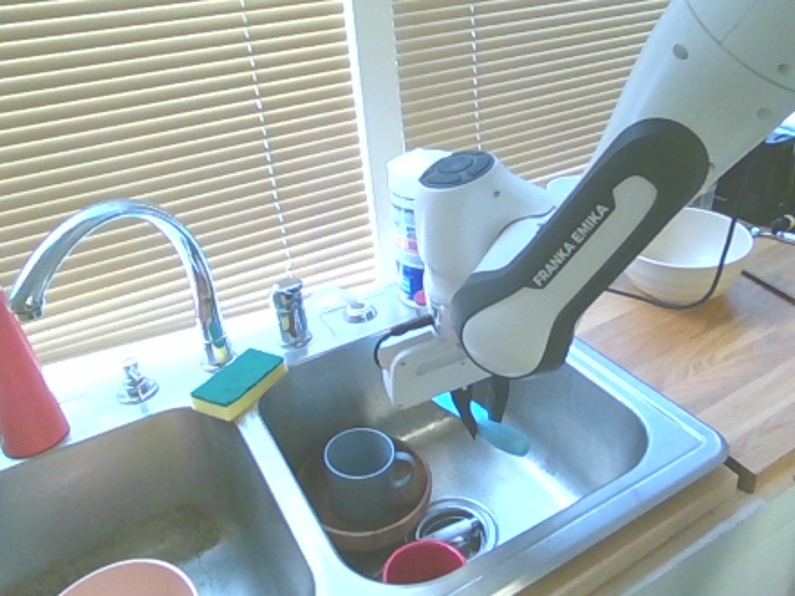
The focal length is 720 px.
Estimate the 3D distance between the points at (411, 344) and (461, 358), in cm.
6.0
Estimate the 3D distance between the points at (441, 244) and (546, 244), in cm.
15.1
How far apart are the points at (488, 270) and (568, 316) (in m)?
0.073
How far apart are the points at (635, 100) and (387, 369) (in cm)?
37.3
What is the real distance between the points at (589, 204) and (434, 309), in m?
0.254
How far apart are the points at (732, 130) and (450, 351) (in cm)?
37.7
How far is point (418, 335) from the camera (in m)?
0.710
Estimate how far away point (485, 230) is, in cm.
62.9
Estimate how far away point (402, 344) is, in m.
0.703
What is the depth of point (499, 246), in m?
0.591
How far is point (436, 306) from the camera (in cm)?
68.0
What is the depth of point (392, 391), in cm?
71.4
